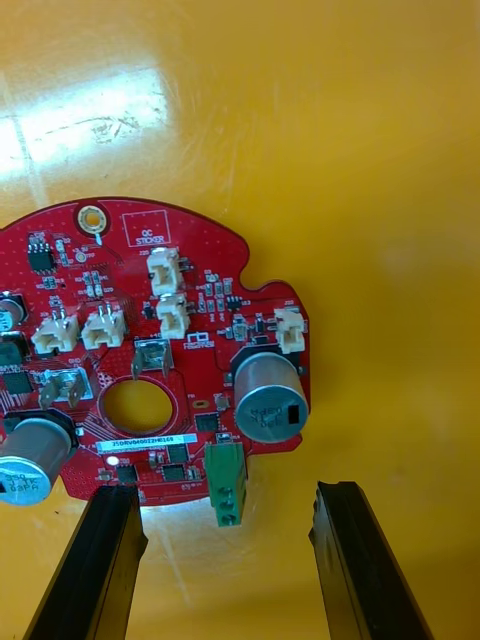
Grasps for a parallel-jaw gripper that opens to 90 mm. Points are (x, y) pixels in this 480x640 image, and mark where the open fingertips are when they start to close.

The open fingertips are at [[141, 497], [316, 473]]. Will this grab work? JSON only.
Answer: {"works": true}

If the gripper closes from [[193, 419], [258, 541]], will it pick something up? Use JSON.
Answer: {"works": false, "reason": "slips"}

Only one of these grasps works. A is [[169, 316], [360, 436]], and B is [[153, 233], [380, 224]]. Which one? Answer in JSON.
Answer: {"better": "A", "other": "misses"}

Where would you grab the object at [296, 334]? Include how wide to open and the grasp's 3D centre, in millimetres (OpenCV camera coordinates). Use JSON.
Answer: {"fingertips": [[187, 373], [343, 370]], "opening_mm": 38, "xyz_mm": [9, 15, 96]}

